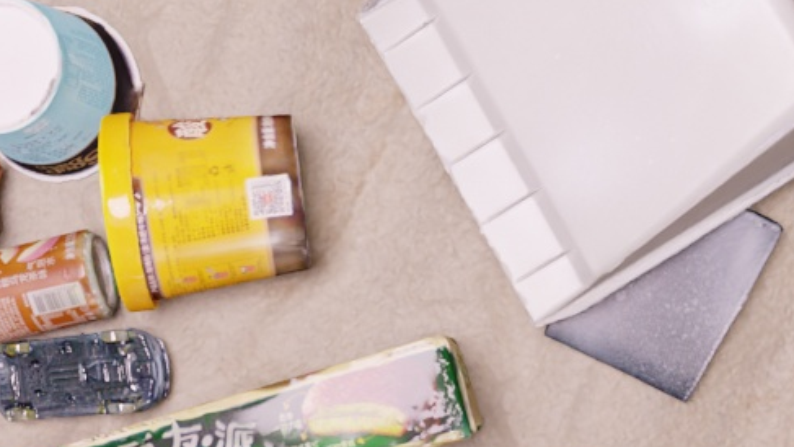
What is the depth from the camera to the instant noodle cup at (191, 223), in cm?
89.7
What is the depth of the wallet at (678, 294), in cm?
88.9
